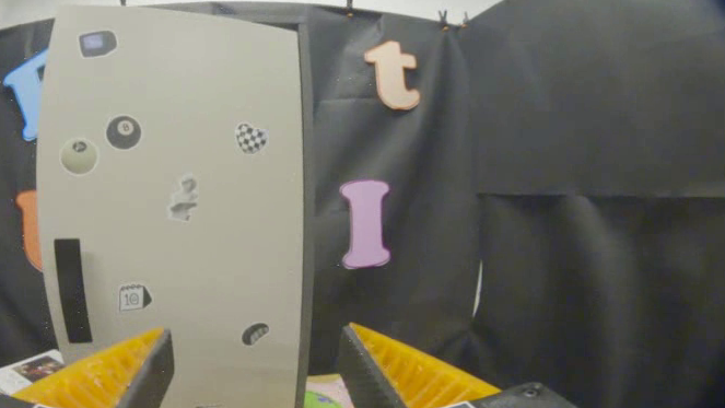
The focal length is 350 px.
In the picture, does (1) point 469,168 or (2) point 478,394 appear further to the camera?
(1) point 469,168

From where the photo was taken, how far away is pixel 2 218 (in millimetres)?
635

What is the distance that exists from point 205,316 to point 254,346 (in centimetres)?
10.3

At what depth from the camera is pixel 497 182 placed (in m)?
1.160

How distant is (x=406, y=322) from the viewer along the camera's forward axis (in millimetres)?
1200

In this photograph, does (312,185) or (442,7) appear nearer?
(312,185)

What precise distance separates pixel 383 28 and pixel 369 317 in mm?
1191

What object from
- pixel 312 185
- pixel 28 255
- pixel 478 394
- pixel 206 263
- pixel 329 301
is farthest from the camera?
pixel 329 301

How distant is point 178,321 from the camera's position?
0.386 metres

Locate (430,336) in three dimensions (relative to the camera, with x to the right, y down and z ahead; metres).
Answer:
(0.289, 0.551, 1.221)

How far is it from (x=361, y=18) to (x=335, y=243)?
955 millimetres

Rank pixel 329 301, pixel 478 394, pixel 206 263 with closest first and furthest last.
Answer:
pixel 478 394 → pixel 206 263 → pixel 329 301

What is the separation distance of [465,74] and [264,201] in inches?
44.26

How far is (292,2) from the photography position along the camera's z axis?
1.098 m

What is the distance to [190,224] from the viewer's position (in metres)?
0.393

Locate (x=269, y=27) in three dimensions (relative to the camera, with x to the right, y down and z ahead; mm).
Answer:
(-120, -306, 458)

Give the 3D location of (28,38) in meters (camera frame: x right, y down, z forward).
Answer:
(-1.107, -0.707, 0.678)

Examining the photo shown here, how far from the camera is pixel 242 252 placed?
1.458ft

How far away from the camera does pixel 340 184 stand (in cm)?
112.9

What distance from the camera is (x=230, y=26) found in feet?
1.354

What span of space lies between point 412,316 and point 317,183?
63.8cm

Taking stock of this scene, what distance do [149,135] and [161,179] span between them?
6.4 cm

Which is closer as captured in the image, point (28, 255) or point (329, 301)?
point (28, 255)
